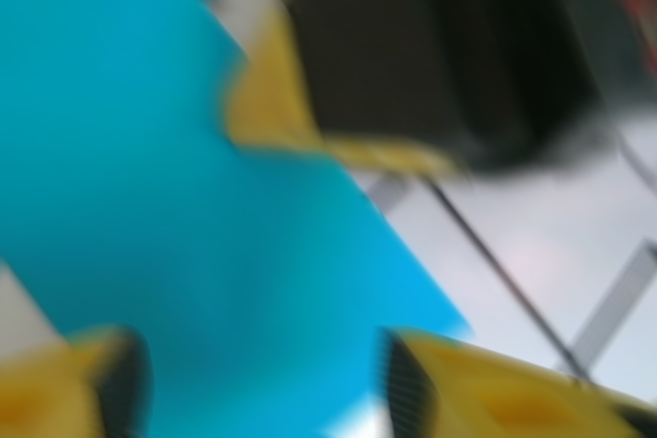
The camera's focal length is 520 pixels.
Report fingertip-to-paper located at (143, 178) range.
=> 80 mm
